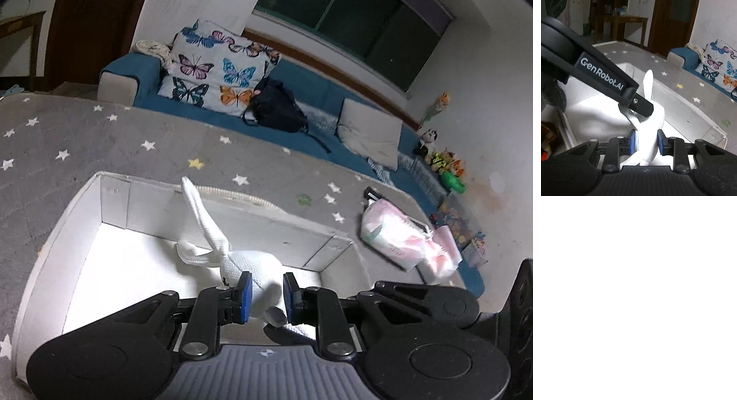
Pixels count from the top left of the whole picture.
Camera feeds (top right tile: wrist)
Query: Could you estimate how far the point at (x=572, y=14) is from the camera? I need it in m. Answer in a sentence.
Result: The point at (x=572, y=14) is at a depth of 2.882 metres.
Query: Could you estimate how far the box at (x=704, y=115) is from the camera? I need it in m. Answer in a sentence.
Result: The box at (x=704, y=115) is at a depth of 0.192 metres.
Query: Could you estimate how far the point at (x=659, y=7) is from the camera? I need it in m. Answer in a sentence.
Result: The point at (x=659, y=7) is at a depth of 1.842 metres.
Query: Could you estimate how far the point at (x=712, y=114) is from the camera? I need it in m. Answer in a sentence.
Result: The point at (x=712, y=114) is at a depth of 0.297 metres.
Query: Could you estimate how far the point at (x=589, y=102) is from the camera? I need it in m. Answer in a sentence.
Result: The point at (x=589, y=102) is at a depth of 0.278 metres.
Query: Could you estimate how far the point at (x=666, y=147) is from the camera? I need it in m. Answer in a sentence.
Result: The point at (x=666, y=147) is at a depth of 0.096 metres.
